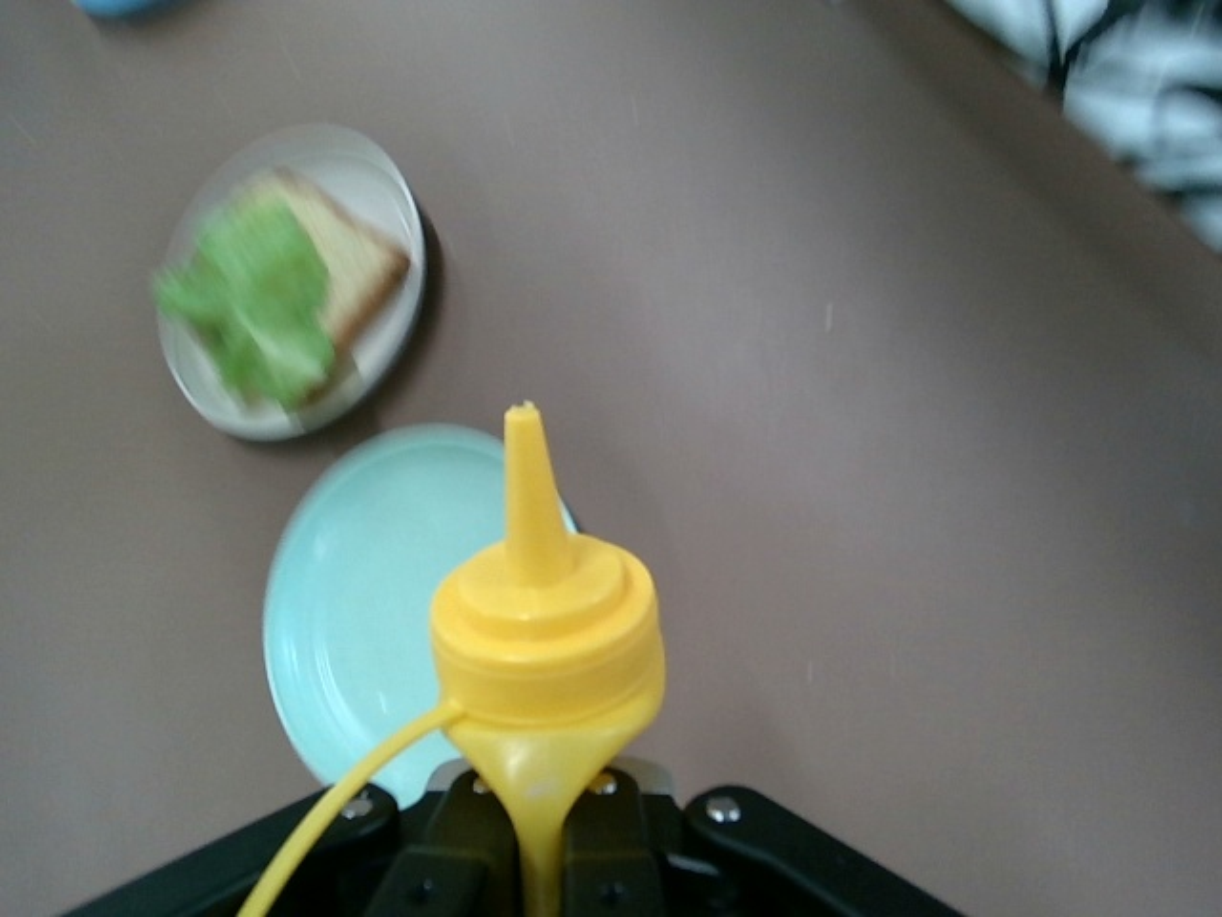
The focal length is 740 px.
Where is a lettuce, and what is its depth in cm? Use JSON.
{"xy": [249, 291], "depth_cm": 44.7}
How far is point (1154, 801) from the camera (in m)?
0.294
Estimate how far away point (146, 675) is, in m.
0.471
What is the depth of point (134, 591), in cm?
48.9
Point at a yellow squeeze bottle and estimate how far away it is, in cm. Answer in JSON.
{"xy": [548, 660], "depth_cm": 10.6}
